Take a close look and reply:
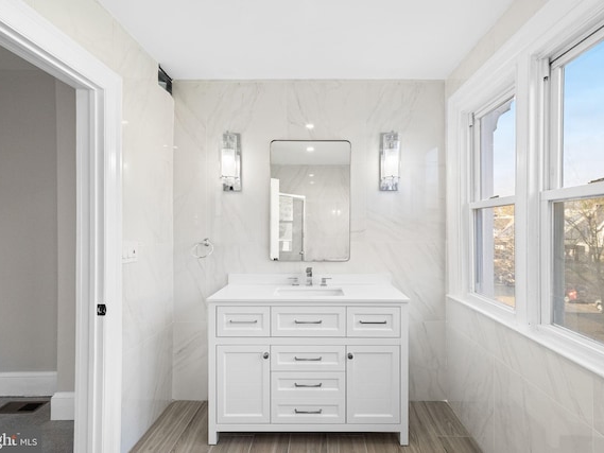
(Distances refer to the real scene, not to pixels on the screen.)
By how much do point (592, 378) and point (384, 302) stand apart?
1127 millimetres

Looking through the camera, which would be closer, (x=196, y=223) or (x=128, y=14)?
(x=128, y=14)

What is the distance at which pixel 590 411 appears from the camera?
4.61ft

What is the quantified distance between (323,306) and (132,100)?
64.4 inches

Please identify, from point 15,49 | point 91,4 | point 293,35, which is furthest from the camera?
point 293,35

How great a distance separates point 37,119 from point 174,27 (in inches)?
62.4

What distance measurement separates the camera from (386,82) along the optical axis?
117 inches

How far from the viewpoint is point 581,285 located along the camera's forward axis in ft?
5.30

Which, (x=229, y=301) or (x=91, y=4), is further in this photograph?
(x=229, y=301)

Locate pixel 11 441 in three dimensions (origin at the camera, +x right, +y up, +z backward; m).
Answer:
(-1.81, -1.34, -2.57)

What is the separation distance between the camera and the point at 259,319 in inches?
94.8

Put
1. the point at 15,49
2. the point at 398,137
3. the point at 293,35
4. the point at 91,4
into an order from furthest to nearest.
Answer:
1. the point at 398,137
2. the point at 293,35
3. the point at 91,4
4. the point at 15,49

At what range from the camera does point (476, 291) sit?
2.64 meters

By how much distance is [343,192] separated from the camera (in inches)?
118

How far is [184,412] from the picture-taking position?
112 inches

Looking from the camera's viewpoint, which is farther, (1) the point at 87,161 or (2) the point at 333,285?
(2) the point at 333,285

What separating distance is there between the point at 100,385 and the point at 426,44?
260cm

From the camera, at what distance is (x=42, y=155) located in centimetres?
311

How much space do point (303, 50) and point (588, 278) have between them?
1.95 m

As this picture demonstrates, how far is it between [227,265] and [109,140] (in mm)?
1248

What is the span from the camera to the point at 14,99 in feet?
10.2

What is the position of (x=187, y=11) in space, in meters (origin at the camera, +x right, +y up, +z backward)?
(-0.59, 1.10, -2.09)

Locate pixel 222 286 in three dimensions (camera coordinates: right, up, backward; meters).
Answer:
(-0.59, -0.45, -3.01)
